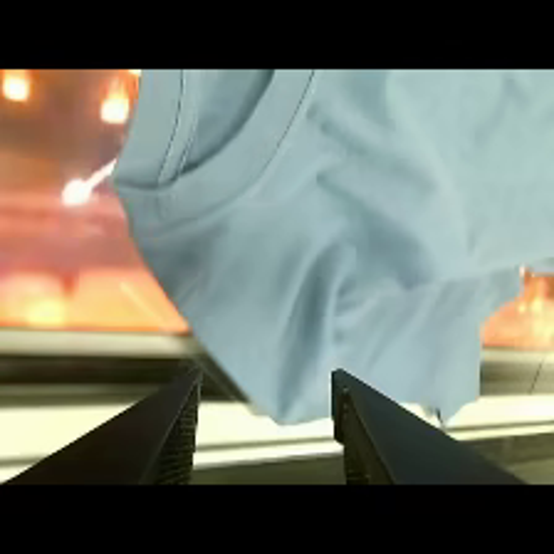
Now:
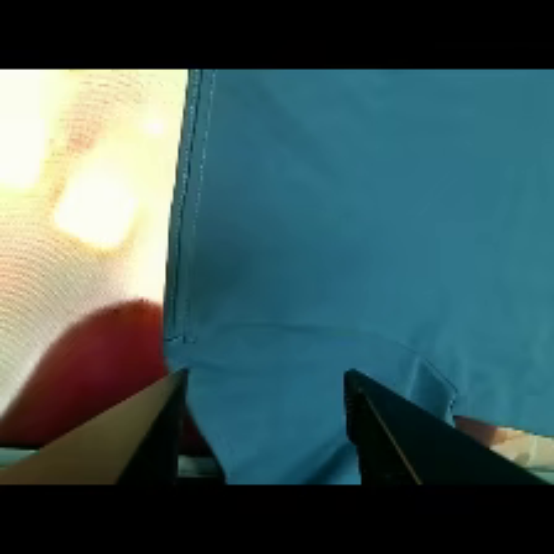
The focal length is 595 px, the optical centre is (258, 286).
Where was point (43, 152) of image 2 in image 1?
out of view
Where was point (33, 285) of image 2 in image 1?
out of view
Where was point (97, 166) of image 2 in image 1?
out of view
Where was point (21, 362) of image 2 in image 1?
out of view
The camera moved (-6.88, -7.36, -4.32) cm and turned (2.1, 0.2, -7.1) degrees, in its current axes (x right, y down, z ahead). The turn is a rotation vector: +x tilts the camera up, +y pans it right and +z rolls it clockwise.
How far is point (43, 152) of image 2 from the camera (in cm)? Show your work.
Match in image 1: out of view, so can't triangulate
Estimated depth ≈ 22.7 cm
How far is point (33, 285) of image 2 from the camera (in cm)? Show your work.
Match in image 1: out of view, so can't triangulate
Estimated depth ≈ 24.4 cm
